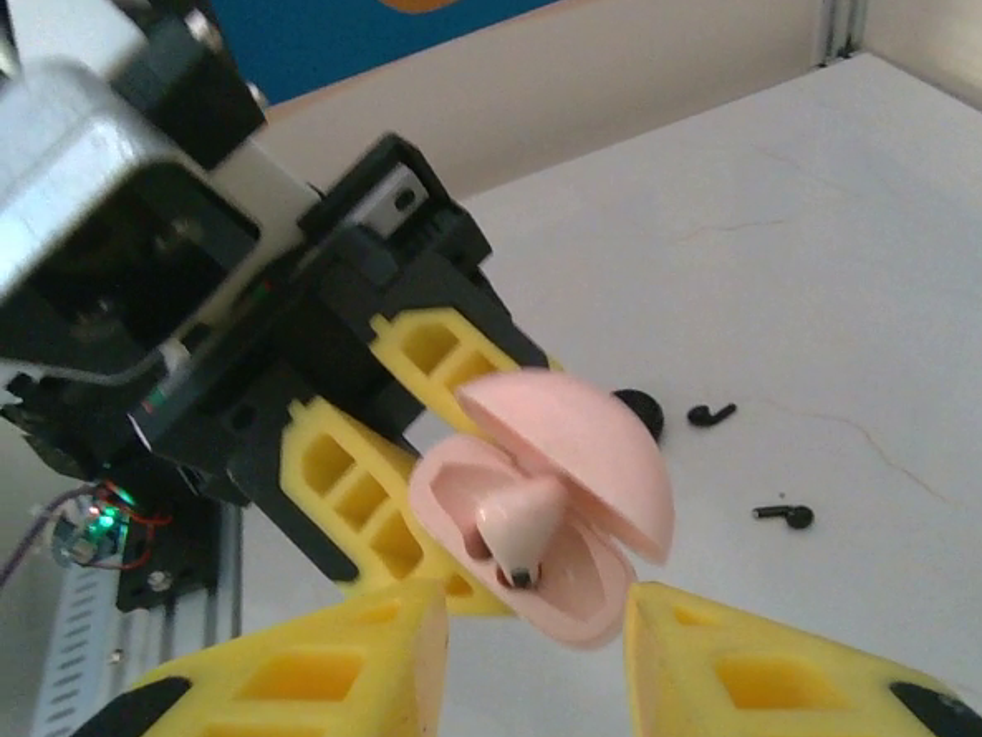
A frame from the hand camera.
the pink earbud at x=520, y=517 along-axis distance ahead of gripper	0.6 inches
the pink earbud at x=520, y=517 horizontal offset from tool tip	Left 0.1 inches
